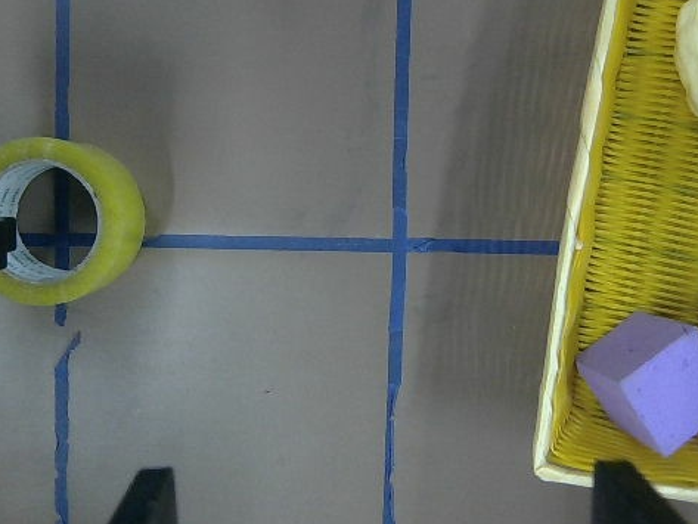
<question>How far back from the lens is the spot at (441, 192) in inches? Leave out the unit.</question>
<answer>19.0</answer>
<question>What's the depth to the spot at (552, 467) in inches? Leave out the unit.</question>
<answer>16.8</answer>
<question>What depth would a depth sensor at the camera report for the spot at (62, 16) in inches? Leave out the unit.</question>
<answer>18.5</answer>
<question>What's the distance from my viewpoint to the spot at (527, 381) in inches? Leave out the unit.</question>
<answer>19.6</answer>
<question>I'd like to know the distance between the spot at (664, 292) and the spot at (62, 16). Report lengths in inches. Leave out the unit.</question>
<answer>18.3</answer>
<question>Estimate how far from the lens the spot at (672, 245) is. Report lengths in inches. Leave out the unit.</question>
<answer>19.0</answer>
